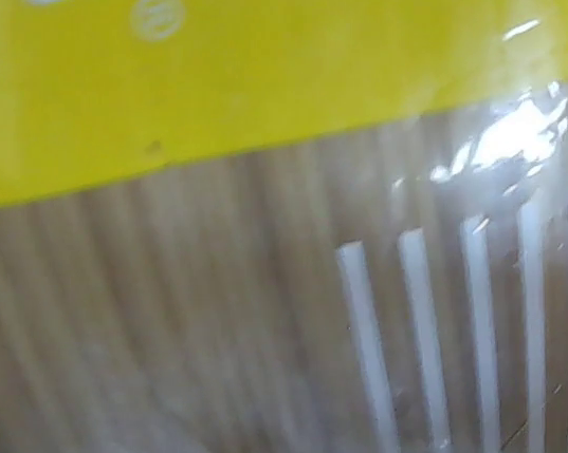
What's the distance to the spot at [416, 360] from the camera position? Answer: 7.0cm
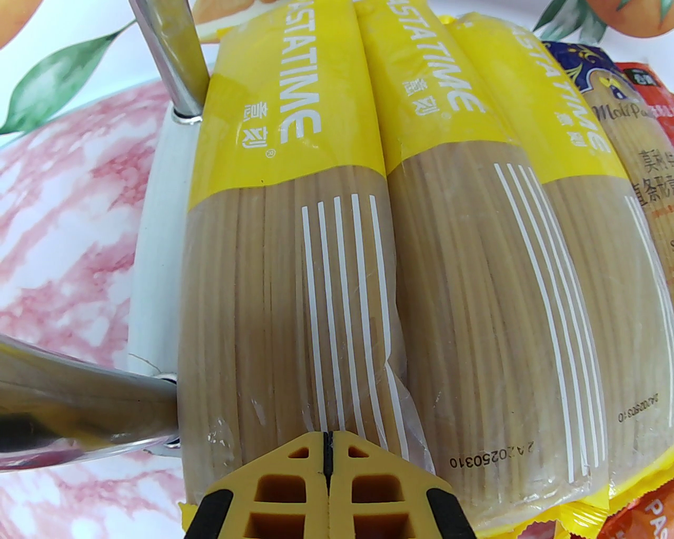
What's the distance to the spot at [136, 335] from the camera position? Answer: 13.1cm
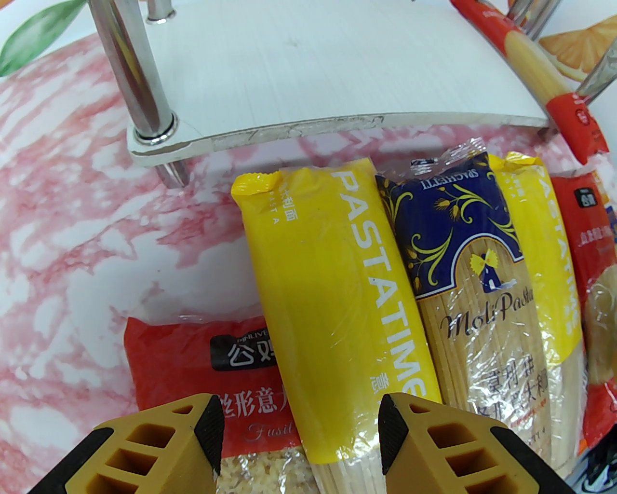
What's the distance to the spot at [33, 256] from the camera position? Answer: 20.4cm
